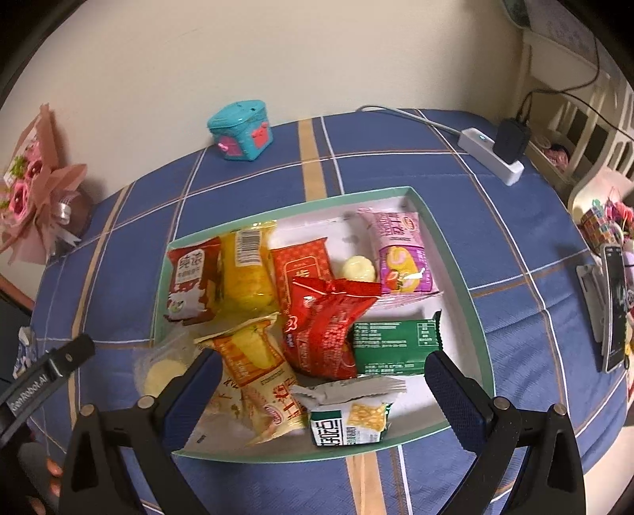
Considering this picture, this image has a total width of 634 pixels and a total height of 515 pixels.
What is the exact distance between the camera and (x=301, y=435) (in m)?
0.169

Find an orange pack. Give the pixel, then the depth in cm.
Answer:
(258, 376), 14.7 cm

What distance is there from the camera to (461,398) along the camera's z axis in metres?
0.070

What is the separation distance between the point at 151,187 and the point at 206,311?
0.366m

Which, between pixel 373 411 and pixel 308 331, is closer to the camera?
pixel 373 411

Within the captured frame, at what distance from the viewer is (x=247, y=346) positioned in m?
0.154

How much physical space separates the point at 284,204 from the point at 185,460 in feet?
1.016

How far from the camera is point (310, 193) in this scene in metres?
0.287

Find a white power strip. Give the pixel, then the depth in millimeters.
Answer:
(491,155), 265 millimeters

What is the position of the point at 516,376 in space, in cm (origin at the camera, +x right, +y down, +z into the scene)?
(18.5, 9.2, 16.2)

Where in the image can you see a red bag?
(325, 329)

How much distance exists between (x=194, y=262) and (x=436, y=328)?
0.708 feet

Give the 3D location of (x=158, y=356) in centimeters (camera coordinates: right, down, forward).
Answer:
(-13.2, 6.3, 15.9)

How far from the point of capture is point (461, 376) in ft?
0.254

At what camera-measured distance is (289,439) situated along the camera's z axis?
16.9cm

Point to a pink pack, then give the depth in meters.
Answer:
(400, 253), 0.190 meters

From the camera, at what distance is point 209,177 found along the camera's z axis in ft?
1.119

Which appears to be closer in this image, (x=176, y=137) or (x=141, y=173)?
(x=176, y=137)

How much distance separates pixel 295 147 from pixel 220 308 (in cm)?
28.0

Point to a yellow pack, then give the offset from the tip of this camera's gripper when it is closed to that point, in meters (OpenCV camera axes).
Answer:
(249,269), offset (-0.060, -0.044, 0.066)

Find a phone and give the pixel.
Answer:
(613, 305)

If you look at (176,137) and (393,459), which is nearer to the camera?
(393,459)

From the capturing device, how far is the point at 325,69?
0.310m
